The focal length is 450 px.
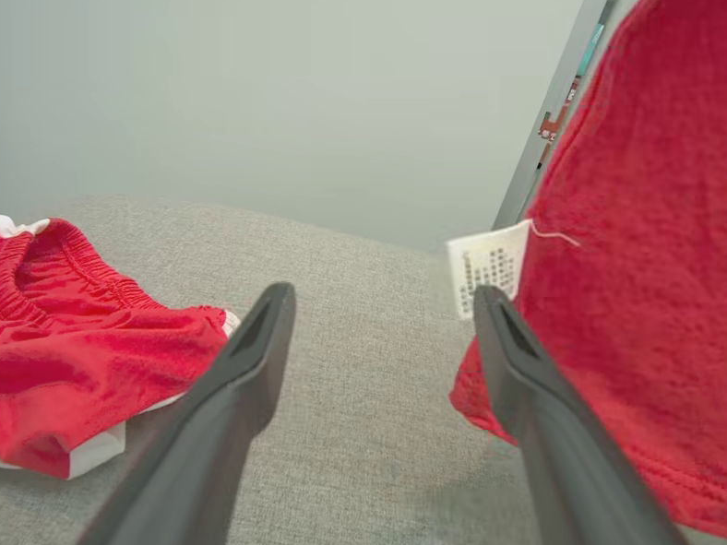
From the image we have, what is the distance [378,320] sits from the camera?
331 mm

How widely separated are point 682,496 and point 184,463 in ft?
0.510

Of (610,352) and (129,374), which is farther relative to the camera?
(129,374)

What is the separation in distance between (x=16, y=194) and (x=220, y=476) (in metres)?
0.958

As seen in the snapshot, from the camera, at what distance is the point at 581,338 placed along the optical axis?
0.154 metres

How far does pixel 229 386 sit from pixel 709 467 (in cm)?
15.8

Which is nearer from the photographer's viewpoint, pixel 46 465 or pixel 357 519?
pixel 46 465

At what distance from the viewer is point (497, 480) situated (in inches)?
9.26

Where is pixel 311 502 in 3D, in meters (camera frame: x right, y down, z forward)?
(-0.024, 0.106, 0.206)

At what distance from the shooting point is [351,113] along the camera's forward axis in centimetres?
69.1

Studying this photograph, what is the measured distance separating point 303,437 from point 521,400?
0.179 m

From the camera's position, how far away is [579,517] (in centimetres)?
5.8

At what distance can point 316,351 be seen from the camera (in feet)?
0.947

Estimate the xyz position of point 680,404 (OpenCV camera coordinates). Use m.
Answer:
(0.105, 0.044, 0.145)

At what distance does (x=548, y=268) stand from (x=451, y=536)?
138mm

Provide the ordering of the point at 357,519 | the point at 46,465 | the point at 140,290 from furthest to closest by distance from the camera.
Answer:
the point at 140,290
the point at 357,519
the point at 46,465

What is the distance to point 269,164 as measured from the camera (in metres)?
0.737

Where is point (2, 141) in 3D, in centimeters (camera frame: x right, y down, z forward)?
(-61.1, -22.2, 74.9)

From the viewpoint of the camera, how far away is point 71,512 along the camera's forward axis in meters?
0.182

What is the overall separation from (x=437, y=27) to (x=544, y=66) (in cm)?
16.5

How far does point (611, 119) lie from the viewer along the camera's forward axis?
0.430ft

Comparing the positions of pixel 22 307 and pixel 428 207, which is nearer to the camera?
pixel 22 307

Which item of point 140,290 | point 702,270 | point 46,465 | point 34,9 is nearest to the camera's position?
point 702,270
